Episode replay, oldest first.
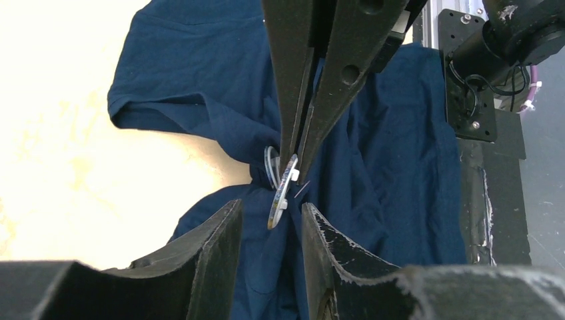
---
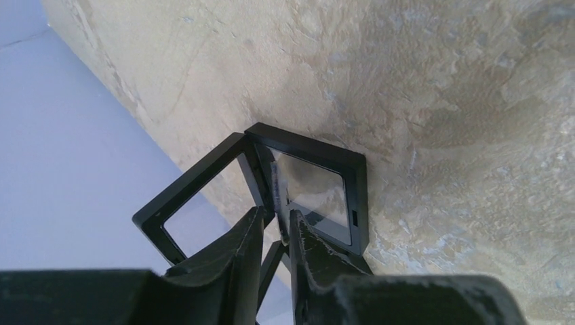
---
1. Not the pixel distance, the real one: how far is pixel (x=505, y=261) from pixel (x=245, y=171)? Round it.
Approx. 13 cm
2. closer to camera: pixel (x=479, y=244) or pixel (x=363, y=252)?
Pixel (x=479, y=244)
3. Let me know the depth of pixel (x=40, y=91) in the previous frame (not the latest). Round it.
Approx. 30 cm
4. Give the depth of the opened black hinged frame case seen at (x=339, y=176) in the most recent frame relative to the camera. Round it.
Approx. 14 cm
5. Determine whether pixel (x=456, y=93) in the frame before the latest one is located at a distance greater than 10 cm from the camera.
Yes
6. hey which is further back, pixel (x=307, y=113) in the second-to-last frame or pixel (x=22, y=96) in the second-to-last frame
Pixel (x=22, y=96) in the second-to-last frame
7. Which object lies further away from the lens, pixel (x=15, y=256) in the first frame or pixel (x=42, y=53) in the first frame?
Pixel (x=42, y=53) in the first frame
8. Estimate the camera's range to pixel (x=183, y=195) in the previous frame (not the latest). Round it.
Approx. 29 cm
